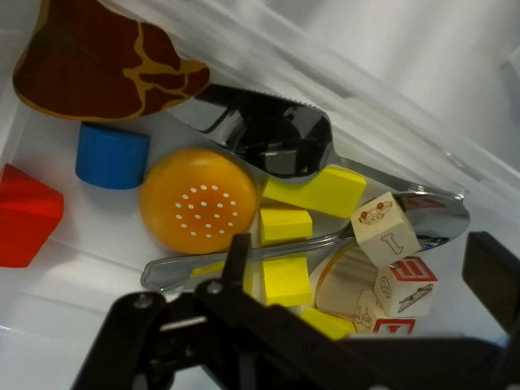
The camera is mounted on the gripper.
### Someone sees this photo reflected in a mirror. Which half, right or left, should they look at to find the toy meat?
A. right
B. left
A

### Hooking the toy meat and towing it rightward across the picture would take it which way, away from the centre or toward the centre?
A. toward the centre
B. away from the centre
A

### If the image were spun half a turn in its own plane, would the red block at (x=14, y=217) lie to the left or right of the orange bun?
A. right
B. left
A

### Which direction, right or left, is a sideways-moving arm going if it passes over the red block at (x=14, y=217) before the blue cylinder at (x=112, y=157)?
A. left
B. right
B

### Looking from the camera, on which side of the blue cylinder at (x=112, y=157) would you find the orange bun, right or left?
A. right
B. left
A

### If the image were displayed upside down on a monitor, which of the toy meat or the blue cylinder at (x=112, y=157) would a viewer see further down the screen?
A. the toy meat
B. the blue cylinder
A

